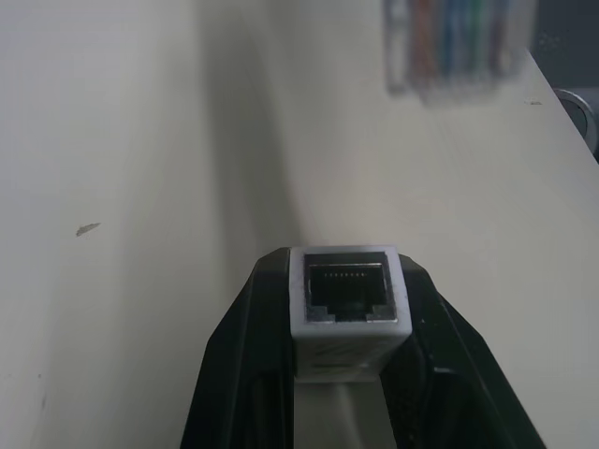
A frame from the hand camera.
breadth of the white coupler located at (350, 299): 2.1 centimetres.
